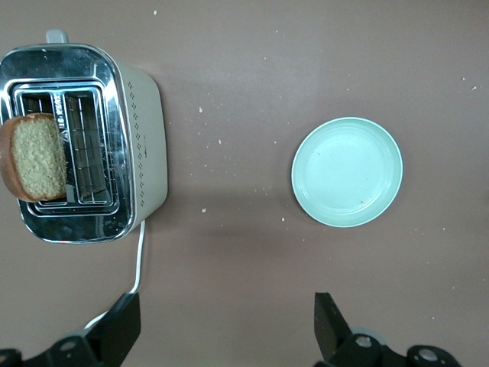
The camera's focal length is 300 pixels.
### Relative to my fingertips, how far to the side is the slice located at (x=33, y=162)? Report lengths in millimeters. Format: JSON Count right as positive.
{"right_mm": -239}

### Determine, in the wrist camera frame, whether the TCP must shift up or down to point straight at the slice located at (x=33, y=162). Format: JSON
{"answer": "up"}

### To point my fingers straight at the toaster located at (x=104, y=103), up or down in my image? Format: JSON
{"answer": "up"}

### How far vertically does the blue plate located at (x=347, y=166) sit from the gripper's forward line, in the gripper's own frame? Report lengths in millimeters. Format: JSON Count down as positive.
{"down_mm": -66}

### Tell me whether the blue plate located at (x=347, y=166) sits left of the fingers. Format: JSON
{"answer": false}

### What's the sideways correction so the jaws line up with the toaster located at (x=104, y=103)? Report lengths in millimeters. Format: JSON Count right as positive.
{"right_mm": -160}

